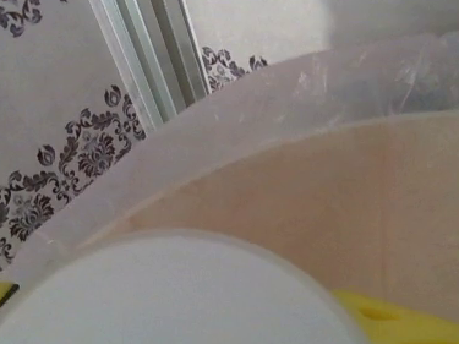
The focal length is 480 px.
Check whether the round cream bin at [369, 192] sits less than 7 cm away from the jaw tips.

No.

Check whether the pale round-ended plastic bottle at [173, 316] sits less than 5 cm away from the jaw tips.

Yes.

